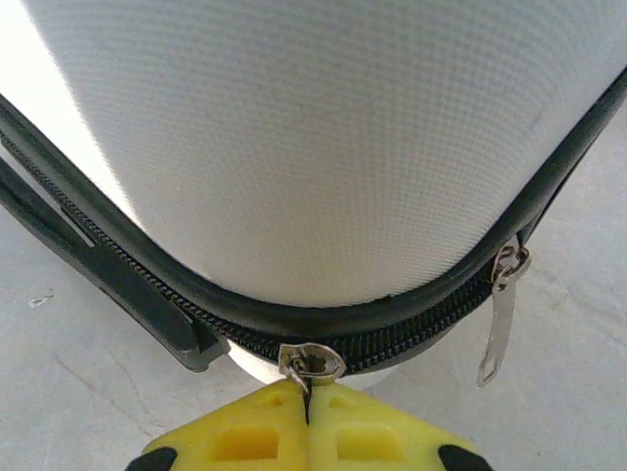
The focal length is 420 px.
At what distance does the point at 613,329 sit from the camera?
219 millimetres

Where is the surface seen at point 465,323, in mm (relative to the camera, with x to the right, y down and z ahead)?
(77, 45, 215)

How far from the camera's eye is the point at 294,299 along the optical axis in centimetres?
7.4

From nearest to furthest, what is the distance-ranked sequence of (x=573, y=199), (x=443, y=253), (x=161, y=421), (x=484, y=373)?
1. (x=443, y=253)
2. (x=161, y=421)
3. (x=484, y=373)
4. (x=573, y=199)

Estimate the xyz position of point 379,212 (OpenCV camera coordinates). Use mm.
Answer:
(10, -3, 63)

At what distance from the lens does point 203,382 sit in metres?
0.19

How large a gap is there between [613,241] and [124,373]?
0.28m

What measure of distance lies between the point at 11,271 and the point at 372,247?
0.22 meters

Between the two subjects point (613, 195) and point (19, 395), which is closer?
point (19, 395)

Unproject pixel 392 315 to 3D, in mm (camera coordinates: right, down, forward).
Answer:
(15, 15, 81)

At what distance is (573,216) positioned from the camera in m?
0.26

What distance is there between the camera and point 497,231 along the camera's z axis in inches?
3.24

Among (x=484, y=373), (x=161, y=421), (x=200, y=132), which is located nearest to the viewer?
(x=200, y=132)

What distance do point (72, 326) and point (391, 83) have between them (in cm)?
20.2

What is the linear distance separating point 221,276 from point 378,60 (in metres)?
0.04

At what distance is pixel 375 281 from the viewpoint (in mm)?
75

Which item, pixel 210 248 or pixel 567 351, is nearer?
pixel 210 248

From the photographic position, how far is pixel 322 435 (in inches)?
2.62

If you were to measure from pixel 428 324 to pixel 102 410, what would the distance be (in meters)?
0.16

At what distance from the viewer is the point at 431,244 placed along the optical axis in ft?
0.24

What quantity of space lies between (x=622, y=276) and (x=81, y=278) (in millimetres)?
292

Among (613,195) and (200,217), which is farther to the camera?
(613,195)

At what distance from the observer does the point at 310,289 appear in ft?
0.24
